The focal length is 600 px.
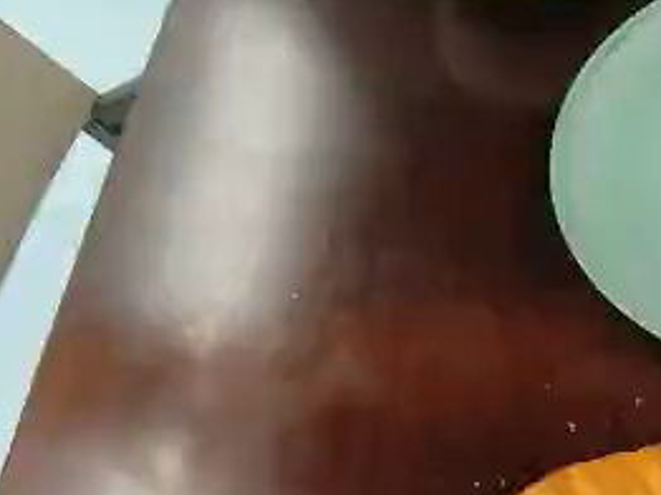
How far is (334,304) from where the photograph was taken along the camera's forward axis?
1.187 feet

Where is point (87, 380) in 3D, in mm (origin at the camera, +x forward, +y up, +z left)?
(406, -81, 138)

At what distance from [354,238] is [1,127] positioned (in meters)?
0.462

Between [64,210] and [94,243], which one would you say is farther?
[64,210]

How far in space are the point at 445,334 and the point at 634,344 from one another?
10.0cm

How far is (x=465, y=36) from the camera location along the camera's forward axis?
1.419ft

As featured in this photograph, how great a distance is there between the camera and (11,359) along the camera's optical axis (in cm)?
151.1

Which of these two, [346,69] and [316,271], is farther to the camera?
[346,69]

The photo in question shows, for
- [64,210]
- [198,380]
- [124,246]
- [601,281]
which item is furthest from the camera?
[64,210]

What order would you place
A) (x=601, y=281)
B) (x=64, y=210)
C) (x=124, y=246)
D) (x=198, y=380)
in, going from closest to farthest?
(x=601, y=281)
(x=198, y=380)
(x=124, y=246)
(x=64, y=210)

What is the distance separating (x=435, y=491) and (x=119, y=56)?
193.7 centimetres

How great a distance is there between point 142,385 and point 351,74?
23.9 centimetres

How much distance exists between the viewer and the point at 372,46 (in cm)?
46.4

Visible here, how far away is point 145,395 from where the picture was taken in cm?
38.2

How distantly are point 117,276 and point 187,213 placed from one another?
5.8 cm

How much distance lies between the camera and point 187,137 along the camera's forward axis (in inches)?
19.15

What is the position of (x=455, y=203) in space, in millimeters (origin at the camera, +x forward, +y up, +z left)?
(365, 27, -72)

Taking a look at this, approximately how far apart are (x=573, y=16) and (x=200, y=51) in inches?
10.63

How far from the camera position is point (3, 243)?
27.38 inches

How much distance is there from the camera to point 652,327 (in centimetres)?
25.4

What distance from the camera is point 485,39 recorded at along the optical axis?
424 millimetres

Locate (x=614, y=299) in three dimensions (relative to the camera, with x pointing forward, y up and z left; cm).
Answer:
(26.9, -1.9, -13.1)

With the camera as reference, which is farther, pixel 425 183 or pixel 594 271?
pixel 425 183
